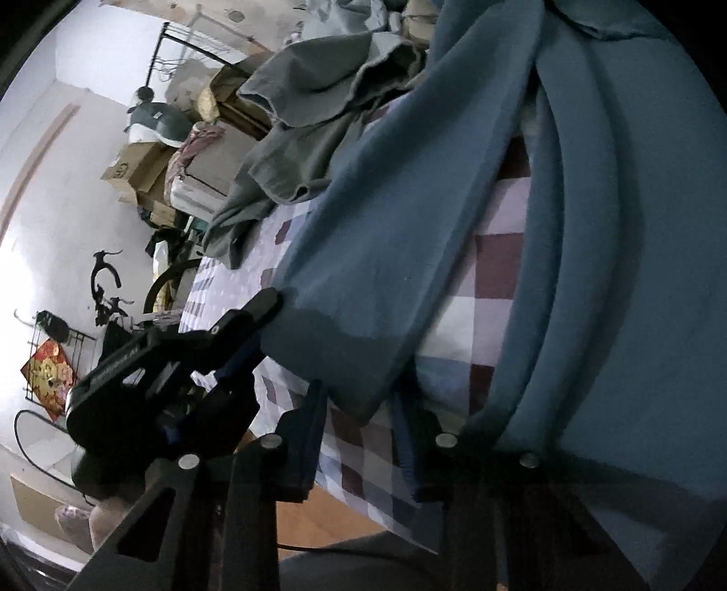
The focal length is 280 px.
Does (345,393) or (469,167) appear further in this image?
(345,393)

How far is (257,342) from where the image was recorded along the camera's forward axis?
0.486ft

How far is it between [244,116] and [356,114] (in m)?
1.310

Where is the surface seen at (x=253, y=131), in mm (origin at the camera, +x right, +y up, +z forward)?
(-521, 914, 1101)

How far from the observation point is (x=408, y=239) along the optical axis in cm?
11.7

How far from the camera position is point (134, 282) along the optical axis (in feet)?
4.375

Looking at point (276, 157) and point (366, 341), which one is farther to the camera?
point (276, 157)

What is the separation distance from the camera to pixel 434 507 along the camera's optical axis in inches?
4.44

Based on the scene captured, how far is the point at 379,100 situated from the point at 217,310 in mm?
282

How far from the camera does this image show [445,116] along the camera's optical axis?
10.8 centimetres

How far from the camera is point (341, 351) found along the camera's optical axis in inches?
5.04

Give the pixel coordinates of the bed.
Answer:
(491, 273)

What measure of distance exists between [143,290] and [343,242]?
183.3cm

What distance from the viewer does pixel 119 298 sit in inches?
44.88

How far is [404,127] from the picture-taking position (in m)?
0.115

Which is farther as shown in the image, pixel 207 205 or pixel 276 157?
pixel 207 205

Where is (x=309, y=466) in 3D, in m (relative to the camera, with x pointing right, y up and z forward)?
(-0.015, -0.047, 0.078)

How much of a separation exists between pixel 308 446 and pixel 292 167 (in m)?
0.199
